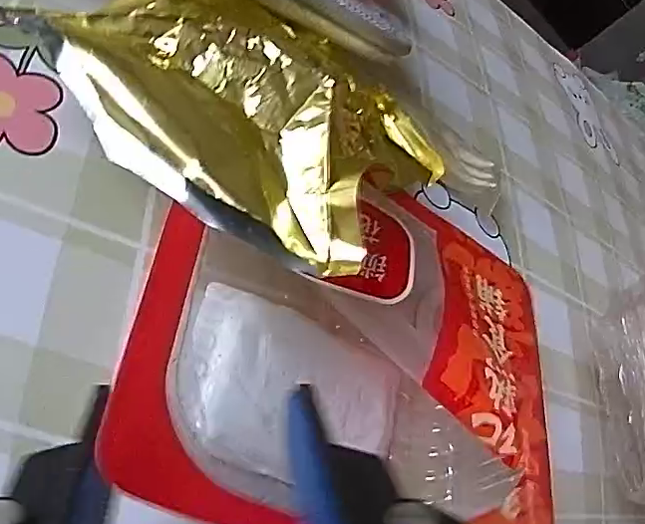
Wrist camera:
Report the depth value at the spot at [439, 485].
The depth is 0.149 m.
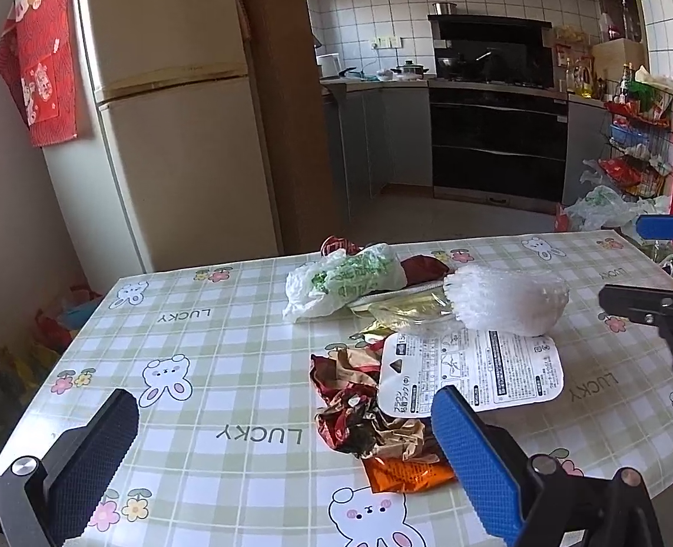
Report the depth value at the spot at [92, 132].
The depth is 0.608 m.
